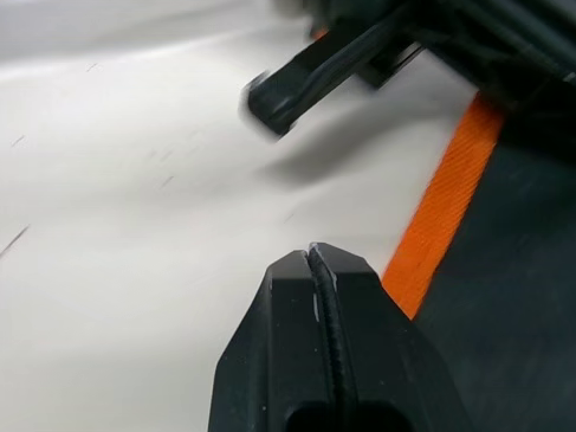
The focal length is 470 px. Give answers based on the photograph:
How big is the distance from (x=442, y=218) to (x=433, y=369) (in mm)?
58

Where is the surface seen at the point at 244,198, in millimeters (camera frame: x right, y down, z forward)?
(-12, -5, 131)

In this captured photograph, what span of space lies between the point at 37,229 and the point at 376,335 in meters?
0.108

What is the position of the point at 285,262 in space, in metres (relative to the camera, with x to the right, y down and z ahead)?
(-0.001, 0.009, 0.087)

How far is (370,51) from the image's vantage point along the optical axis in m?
0.123

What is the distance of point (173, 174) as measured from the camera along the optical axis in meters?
0.138

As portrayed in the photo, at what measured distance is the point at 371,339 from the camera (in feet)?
0.215

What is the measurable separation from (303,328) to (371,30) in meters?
0.085

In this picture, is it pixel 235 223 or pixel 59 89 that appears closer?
pixel 235 223

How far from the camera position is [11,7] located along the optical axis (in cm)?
21.8

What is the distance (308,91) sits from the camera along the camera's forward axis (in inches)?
4.56

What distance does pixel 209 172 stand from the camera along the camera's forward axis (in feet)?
0.451

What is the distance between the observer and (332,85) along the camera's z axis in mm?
123

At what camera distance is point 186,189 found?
0.440ft

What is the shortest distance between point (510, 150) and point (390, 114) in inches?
1.39

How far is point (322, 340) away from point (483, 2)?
92 millimetres

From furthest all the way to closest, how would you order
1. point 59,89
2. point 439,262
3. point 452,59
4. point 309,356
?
point 59,89, point 452,59, point 439,262, point 309,356

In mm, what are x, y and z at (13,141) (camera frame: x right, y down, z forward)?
(-96, -26, 158)

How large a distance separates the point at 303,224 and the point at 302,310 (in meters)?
0.053

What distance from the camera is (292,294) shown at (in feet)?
0.240

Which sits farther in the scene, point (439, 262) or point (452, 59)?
point (452, 59)

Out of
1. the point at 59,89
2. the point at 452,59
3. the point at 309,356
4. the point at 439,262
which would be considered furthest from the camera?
the point at 59,89

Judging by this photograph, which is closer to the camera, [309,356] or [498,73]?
[309,356]
